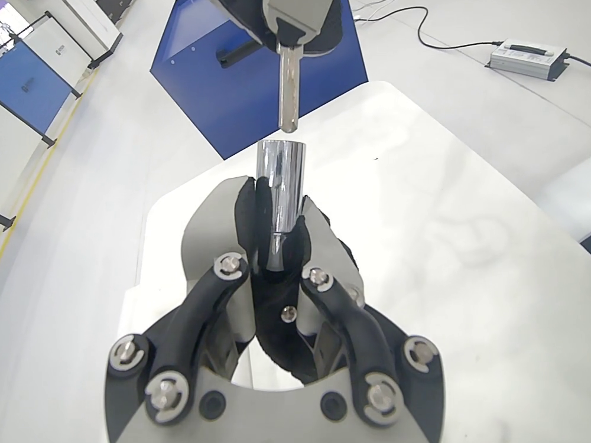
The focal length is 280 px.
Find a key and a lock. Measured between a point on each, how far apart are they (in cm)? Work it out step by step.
Key: at (288, 90), depth: about 11.0 cm
Lock: at (279, 185), depth: about 11.0 cm
Gap in the image plane: about 3.7 cm
Depth gap = 11.0 - 11.0 = 0.0 cm
Straight-line distance = sqrt(gap in the image plane^2 + depth gap^2) = sqrt(3.7^2 + 0.0^2) = 3.7 cm
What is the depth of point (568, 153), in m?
0.908
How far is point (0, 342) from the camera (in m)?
1.699
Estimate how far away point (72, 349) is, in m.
1.379
